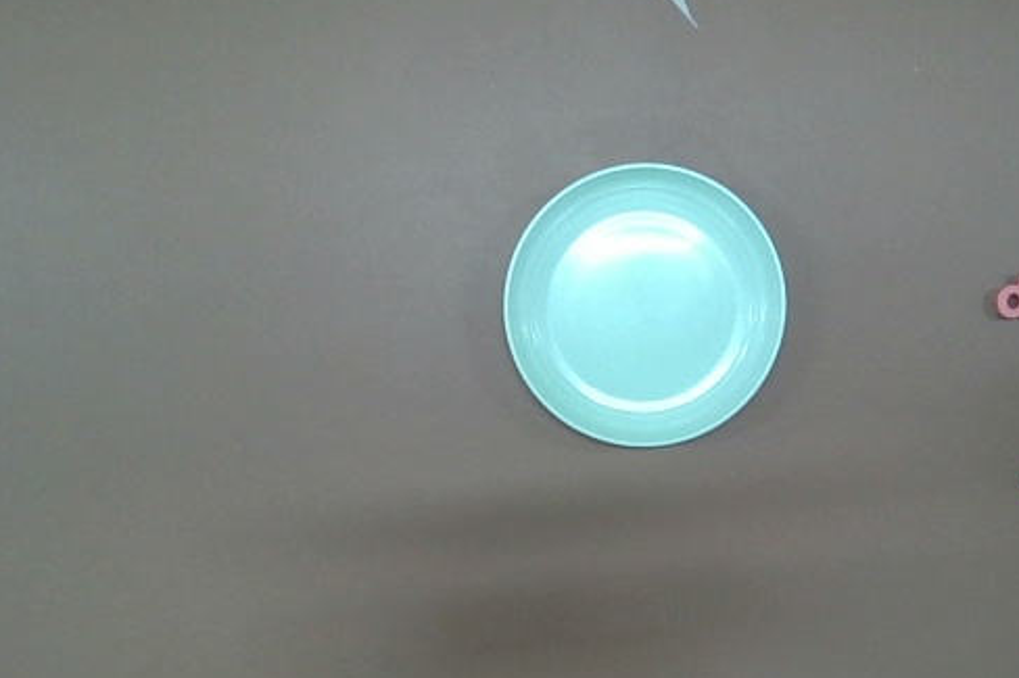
[request] For my lab report, what is the width of the green plate located at (648, 278), in inches?
[reply] It measures about 7.8 inches.
[request] depth of the green plate located at (648, 278)
Answer in inches.
[reply] I'd say 23.0 inches.
